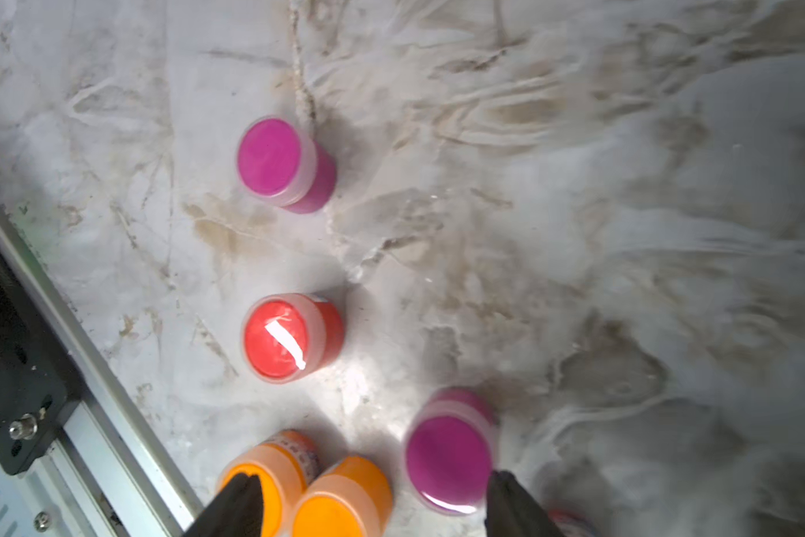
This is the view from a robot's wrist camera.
Input: What distance along the pointing axis separates the jaws from the magenta can at (449, 467)? Roughly is fine.
Output: 3 centimetres
